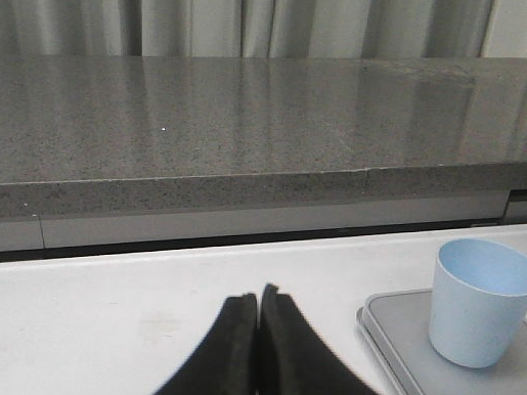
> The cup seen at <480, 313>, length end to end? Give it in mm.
About 100 millimetres.
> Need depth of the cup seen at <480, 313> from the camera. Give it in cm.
36.5 centimetres, roughly.
